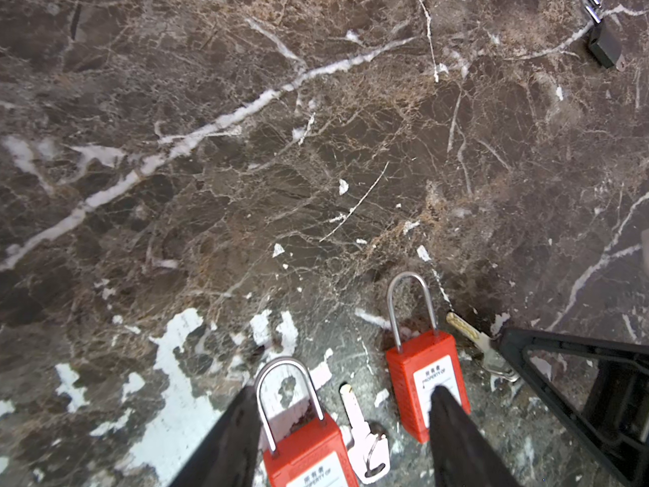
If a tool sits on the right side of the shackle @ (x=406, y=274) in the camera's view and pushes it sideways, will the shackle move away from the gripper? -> no
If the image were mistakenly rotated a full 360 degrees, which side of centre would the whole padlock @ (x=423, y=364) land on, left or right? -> right
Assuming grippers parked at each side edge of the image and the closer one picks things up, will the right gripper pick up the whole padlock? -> yes
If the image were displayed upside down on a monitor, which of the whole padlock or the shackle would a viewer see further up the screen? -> the whole padlock
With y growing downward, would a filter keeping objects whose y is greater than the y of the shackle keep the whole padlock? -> yes
